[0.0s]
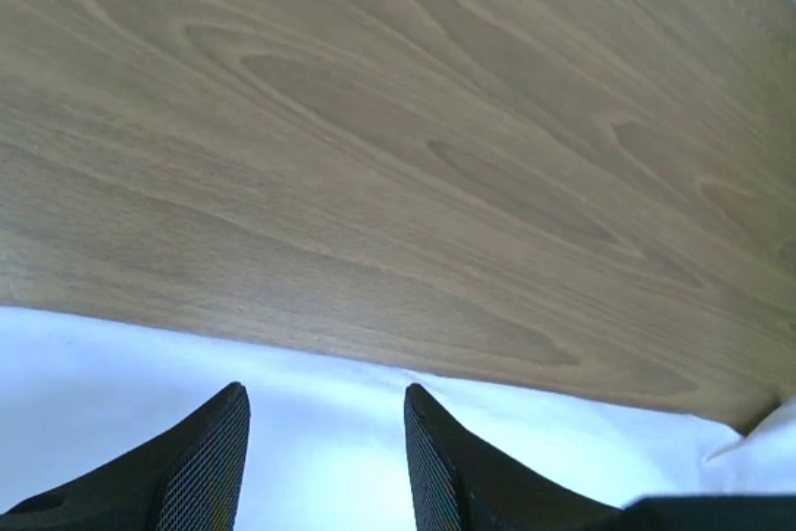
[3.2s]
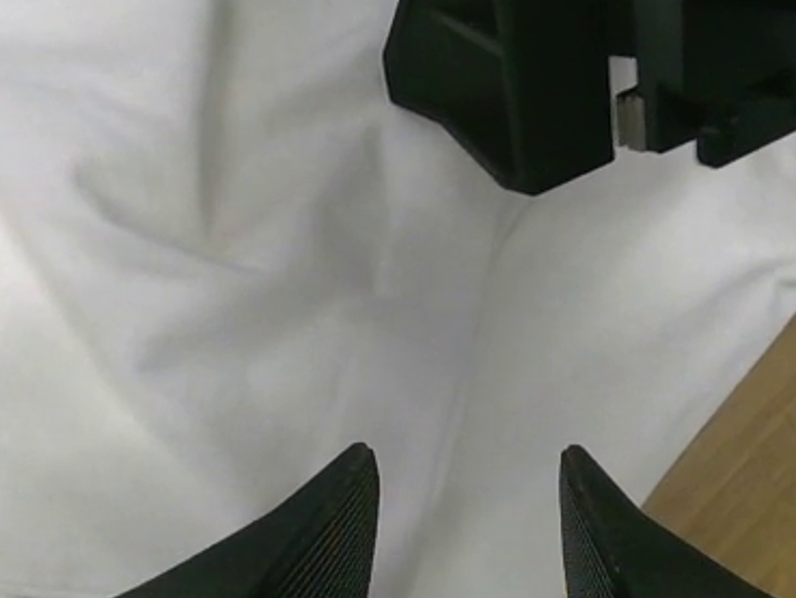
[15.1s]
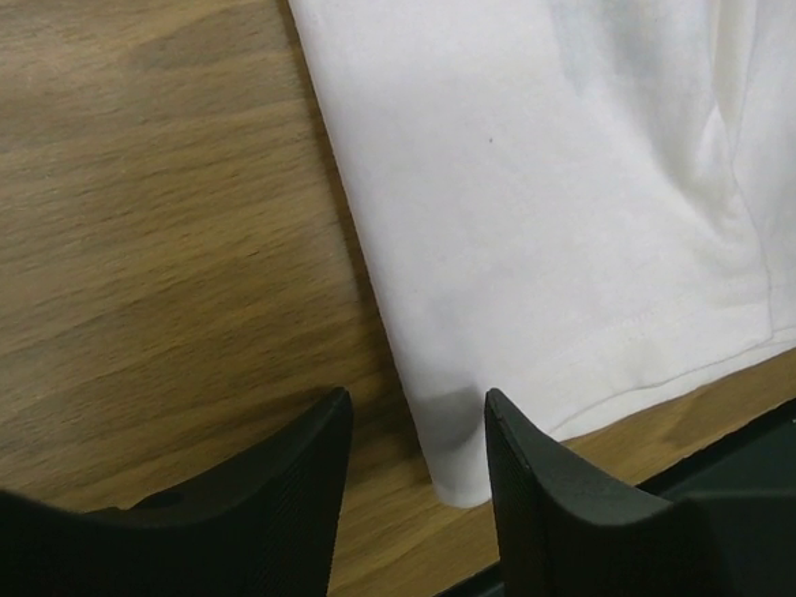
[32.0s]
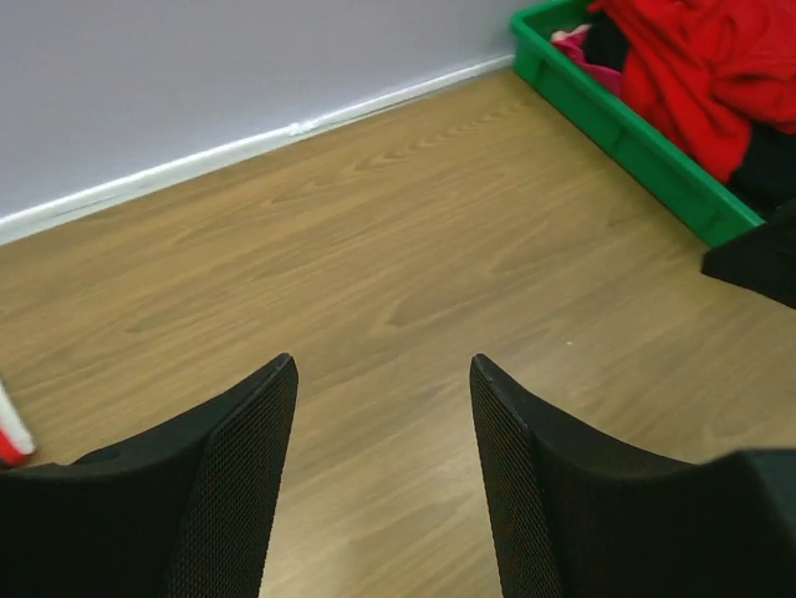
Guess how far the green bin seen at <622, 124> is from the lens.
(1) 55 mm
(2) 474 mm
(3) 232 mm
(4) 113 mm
(2)

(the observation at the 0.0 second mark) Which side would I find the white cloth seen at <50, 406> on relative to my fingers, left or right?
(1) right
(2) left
(2)

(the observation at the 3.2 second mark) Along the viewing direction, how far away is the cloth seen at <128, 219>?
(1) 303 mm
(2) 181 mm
(2)

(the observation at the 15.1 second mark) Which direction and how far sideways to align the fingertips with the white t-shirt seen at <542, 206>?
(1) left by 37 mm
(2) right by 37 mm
(2)

